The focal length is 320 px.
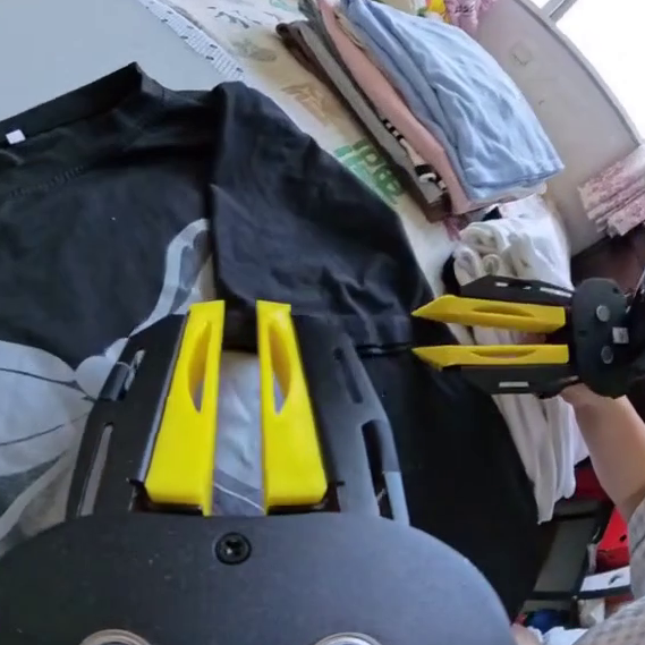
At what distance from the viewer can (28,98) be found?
162 mm

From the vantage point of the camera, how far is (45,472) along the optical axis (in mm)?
111

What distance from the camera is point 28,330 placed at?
12.6cm

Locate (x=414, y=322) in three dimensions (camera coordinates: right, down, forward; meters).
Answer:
(0.082, 0.000, 0.281)

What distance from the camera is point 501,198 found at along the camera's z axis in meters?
0.47

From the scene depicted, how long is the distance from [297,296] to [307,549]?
0.20m

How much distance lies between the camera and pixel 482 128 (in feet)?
1.37

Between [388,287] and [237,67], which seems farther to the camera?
[237,67]

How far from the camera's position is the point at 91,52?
22.0 centimetres

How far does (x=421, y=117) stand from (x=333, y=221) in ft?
0.96

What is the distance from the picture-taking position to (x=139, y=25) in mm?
283

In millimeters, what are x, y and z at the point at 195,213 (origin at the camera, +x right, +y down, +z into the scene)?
(-92, -81, 212)

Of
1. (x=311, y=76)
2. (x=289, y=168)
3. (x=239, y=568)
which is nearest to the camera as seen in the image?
(x=239, y=568)

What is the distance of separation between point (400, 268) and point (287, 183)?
0.13 meters

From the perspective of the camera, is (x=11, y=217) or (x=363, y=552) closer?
(x=363, y=552)

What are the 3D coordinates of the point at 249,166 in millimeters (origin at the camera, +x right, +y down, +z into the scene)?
(-56, -132, 242)

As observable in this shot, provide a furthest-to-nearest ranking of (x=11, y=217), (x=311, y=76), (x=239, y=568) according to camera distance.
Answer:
(x=311, y=76)
(x=11, y=217)
(x=239, y=568)

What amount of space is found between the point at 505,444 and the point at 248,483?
30.8cm

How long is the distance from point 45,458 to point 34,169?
0.20 meters

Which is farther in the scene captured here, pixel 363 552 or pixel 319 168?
pixel 319 168

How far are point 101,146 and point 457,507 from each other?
0.42 m

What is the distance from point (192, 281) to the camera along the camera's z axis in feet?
0.65

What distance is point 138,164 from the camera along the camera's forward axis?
19.5 cm
